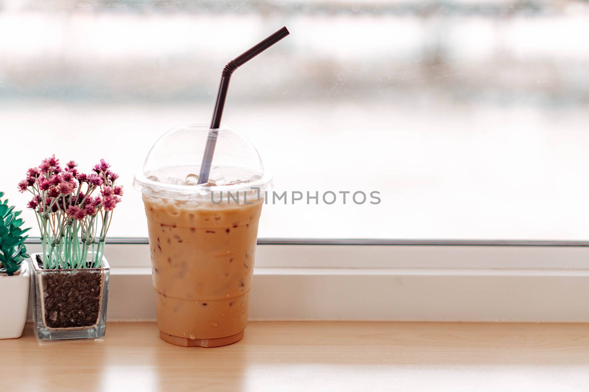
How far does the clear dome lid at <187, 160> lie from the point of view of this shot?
25.7 inches

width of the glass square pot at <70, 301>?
2.3 inches

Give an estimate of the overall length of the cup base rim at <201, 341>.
2.3 inches

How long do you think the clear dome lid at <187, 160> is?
3.7 inches

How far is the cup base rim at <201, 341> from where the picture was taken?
25.0 inches

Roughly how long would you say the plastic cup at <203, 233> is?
6.3 inches

